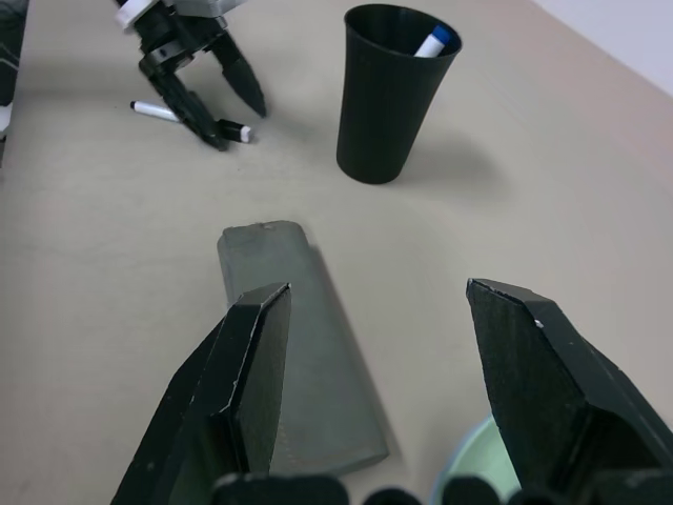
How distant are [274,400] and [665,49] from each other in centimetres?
68.9

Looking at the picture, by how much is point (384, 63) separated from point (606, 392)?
9.61 inches

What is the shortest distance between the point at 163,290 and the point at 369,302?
12.9 cm

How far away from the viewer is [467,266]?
0.971 feet

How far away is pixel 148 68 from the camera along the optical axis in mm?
317

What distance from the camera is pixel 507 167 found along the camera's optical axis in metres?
0.375

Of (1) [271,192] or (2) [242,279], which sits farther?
(1) [271,192]

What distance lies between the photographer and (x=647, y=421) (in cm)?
5.8

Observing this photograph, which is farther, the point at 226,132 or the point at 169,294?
the point at 226,132

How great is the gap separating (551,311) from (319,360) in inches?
6.40

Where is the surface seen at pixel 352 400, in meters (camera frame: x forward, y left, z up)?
(0.212, -0.011, -0.076)

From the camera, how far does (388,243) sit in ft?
0.978

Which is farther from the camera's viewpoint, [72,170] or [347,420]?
[72,170]

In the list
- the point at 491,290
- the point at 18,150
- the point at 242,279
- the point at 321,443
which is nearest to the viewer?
the point at 491,290

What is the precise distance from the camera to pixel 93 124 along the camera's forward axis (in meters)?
0.342

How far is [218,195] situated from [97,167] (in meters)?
0.096

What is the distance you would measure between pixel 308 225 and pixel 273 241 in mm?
40

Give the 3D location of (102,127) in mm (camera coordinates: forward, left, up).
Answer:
(342, 191, 104)

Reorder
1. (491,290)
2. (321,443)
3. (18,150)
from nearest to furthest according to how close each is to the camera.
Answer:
(491,290) → (321,443) → (18,150)

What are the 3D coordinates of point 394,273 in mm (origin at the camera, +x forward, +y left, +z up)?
(282, -43, -14)

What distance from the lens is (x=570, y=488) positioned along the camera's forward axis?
6.4cm

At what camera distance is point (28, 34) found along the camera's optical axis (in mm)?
410

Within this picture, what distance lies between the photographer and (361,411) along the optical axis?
21.0 centimetres
